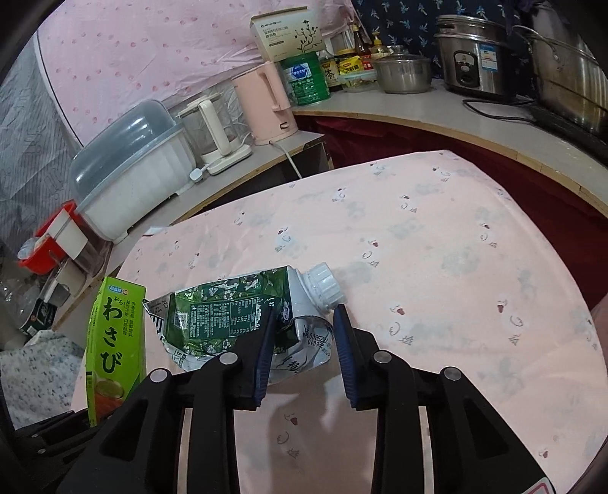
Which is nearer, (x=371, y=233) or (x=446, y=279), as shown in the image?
(x=446, y=279)

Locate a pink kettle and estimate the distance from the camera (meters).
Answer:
(265, 102), 0.559 meters

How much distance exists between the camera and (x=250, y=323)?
139 mm

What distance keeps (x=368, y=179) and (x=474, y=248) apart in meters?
0.171

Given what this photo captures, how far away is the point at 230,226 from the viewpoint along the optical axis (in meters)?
0.330

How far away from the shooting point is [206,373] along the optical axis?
0.066 metres

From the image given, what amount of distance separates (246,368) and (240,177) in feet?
1.731

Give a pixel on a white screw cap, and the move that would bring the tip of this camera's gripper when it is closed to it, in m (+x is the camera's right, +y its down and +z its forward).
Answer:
(323, 283), offset (0.008, -0.022, -0.011)

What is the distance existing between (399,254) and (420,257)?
0.064 feet

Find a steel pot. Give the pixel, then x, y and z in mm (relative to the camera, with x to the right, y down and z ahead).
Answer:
(402, 72), at (271, -512, 468)

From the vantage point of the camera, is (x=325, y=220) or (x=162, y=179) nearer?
(x=325, y=220)

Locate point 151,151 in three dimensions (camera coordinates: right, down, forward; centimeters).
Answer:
(-39.5, -26.7, 46.7)

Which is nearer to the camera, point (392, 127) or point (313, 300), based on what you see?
point (313, 300)

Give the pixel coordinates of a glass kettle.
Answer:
[216,129]

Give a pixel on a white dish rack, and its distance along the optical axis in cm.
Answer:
(129, 182), 47.1 cm

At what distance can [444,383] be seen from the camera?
58 mm

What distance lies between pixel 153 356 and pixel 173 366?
0.042 meters

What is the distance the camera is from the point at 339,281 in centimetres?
20.6

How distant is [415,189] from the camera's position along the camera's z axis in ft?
0.836

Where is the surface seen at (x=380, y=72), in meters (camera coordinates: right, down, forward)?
(0.219, -0.537, 0.510)

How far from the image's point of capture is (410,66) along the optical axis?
1.462 ft

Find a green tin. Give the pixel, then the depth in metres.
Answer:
[304,76], 0.590 metres

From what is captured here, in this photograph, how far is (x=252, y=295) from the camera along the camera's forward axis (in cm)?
14.6
